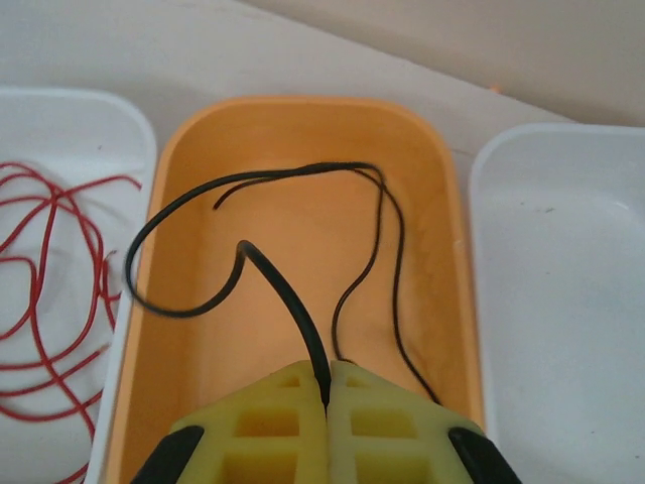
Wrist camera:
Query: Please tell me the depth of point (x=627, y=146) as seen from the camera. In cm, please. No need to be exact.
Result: Estimated at 24 cm.
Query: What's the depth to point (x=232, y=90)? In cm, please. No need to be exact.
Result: Approximately 31 cm.
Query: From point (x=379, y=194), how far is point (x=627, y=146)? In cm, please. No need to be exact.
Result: Around 15 cm, point to point.
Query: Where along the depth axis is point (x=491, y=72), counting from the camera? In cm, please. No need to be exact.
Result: It's 32 cm away.
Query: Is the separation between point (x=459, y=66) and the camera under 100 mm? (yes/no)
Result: No.
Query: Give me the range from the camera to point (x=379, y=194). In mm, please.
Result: 278 mm or so.
